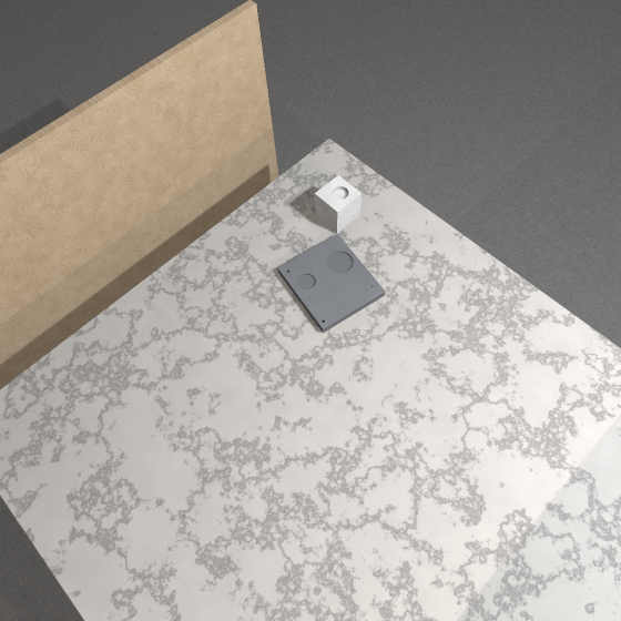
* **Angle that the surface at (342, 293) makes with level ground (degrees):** 0°
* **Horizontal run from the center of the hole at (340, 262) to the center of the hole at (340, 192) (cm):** 13.1 centimetres
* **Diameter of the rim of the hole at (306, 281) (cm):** 3.7 centimetres
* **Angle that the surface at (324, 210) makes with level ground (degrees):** 89°
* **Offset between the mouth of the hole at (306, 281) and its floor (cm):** 0.4 centimetres
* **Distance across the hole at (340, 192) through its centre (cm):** 3.3 centimetres
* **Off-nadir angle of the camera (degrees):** 28°
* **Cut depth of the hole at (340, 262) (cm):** 0.4 centimetres
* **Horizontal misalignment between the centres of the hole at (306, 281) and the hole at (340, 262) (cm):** 8.1 centimetres
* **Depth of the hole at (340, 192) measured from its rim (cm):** 0.9 centimetres
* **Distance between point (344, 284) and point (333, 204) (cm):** 16.4 centimetres
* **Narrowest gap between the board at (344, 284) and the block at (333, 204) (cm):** 1.2 centimetres
